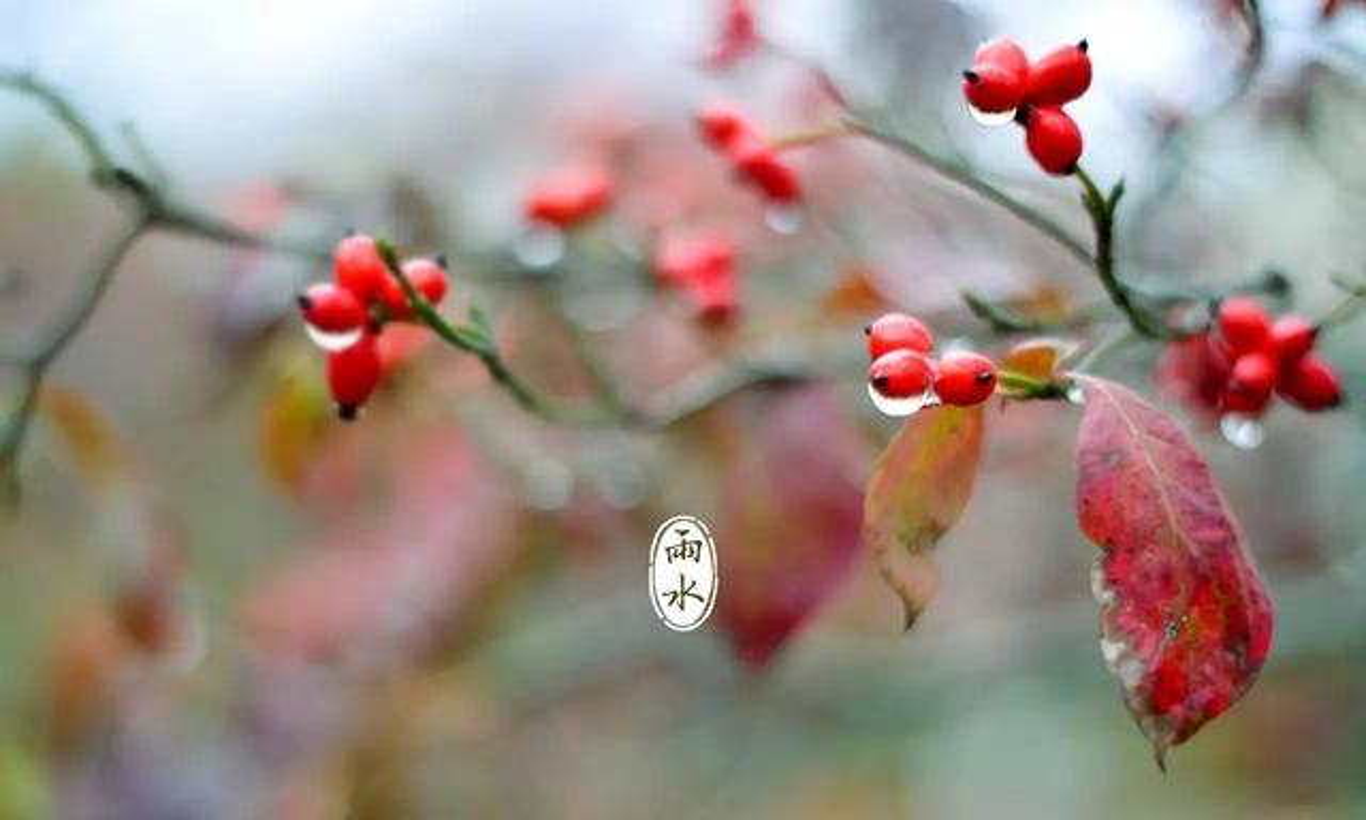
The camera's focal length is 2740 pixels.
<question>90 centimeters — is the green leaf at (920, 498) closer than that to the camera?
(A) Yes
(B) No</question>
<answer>A</answer>
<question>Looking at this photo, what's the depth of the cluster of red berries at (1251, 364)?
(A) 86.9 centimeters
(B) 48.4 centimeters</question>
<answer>B</answer>
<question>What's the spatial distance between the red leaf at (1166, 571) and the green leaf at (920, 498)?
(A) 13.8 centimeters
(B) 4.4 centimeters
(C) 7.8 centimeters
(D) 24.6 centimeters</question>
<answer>B</answer>
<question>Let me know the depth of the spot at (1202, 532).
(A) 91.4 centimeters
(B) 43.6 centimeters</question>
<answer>B</answer>
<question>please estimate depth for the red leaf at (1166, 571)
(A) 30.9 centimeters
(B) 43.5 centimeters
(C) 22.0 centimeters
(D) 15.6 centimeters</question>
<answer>B</answer>
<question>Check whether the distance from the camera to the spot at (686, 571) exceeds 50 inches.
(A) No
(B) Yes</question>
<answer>A</answer>
